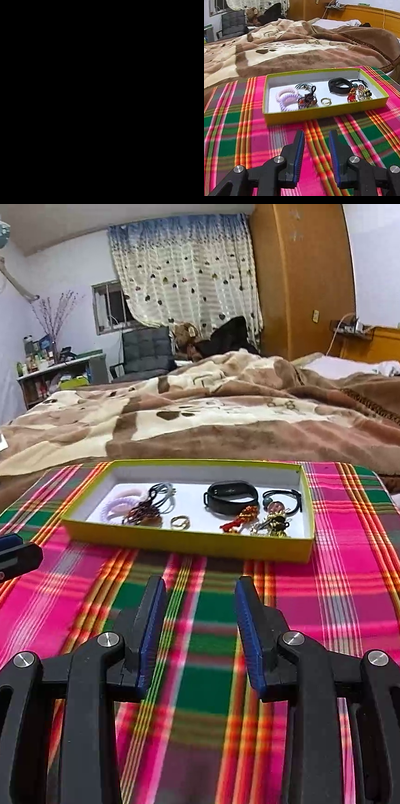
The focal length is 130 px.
Question: Distance, the shallow yellow-green box at (326,112) to the spot at pixel (294,62)? A rough figure will do.
Answer: approximately 446 mm

Question: what is distance between the dark beaded tassel at (307,100) and the brown patterned blanket at (275,51)
A rough figure will do.
Answer: approximately 577 mm

Question: I'd like the distance from the camera to the red charm at (352,95). A rough figure will do.
Answer: approximately 310 mm

Question: I'd like the distance from the camera to the dark beaded tassel at (307,100). A rough figure will do.
Answer: approximately 281 mm

Question: Camera distance of the brown patterned blanket at (275,51)? A rough figure will do.
Answer: approximately 754 mm

Question: distance the spot at pixel (208,88) and the red charm at (352,95)
A rough figure will do.
Answer: approximately 568 mm

Question: Not the pixel distance, the real one: how far is the spot at pixel (331,7) from the spot at pixel (355,25)? A rough figure will do.
Answer: approximately 615 mm

Question: Looking at this photo, is the spot at pixel (339,86) or the shallow yellow-green box at (326,112) farther from where the picture was taken?
Answer: the spot at pixel (339,86)

